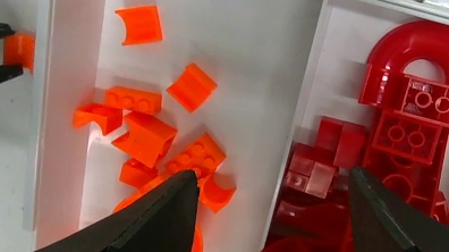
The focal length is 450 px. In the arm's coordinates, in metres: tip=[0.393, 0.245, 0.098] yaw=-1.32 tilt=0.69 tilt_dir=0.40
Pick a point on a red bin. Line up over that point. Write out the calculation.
Red bin: pixel (342, 72)
Going straight down, the gripper lands at: (286, 150)
Gap right in the picture ≈ 0.023 m
Gap up in the picture ≈ 0.030 m
Picture right, in the arm's axes = (cos(yaw), sin(yaw)) = (cos(-1.32), sin(-1.32)) = (0.248, -0.969)
Picture up, in the arm's axes = (-sin(yaw), cos(yaw)) = (0.969, 0.248)
Move = gap right × picture right + gap up × picture up = 0.023 × (0.248, -0.969) + 0.030 × (0.969, 0.248) = (0.035, -0.015) m
Goal = tip + move = (0.393, 0.245) + (0.035, -0.015) = (0.428, 0.230) m
Distance to move = √(0.035² + (-0.015)²) = 0.038 m
Lined up before the move (within 0.02 m)? 0.038 ≥ 0.02, so no
